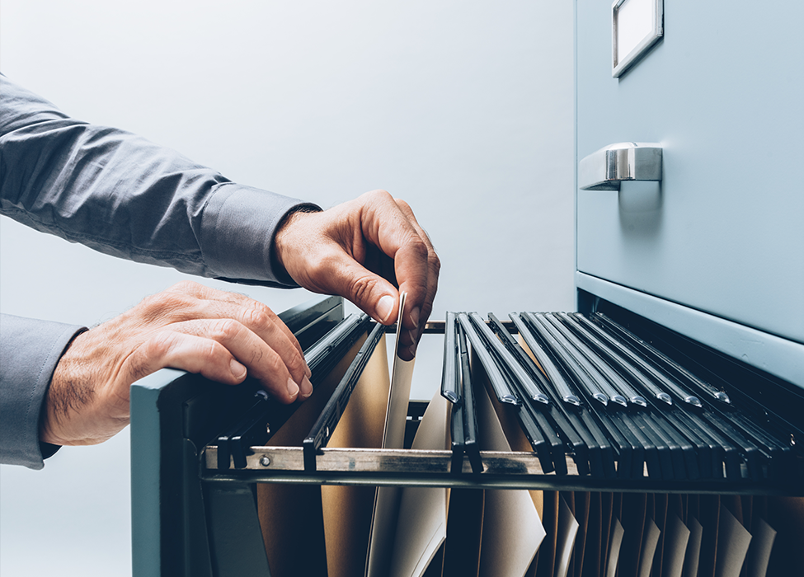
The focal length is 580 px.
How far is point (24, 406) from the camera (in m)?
0.378
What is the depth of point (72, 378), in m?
0.367
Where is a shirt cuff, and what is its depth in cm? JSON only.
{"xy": [246, 234], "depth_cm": 56.6}
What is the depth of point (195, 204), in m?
0.593
